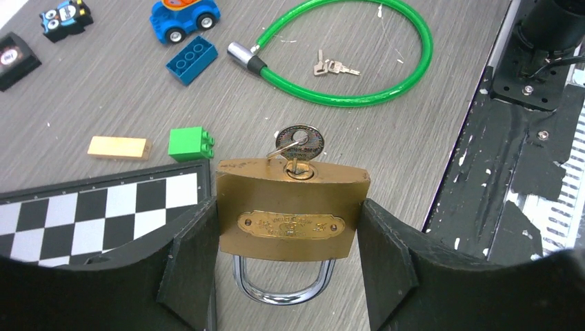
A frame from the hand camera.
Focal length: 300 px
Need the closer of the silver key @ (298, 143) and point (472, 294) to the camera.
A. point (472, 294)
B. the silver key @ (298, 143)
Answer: A.
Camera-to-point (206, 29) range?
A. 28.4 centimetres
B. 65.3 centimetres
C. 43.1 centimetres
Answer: C.
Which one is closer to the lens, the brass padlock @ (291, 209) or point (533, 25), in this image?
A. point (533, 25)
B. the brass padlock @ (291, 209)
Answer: B.
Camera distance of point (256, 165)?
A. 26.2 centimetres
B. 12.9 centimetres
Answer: B.
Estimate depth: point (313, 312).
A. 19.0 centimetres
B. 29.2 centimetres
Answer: B.
